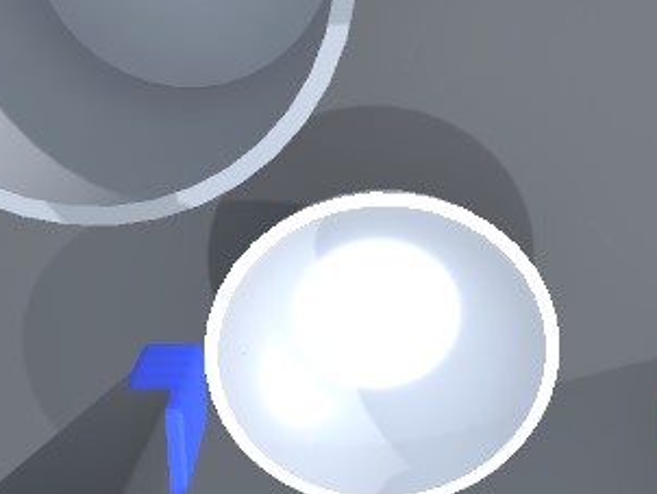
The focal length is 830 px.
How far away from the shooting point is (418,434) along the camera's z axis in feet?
0.749

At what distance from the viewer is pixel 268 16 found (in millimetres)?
194

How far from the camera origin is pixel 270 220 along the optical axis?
21.9cm

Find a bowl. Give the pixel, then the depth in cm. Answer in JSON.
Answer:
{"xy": [381, 349], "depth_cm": 22.9}

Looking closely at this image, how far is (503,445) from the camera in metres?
0.213

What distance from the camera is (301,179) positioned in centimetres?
21.4

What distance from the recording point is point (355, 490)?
8.63 inches

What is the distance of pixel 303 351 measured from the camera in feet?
0.749
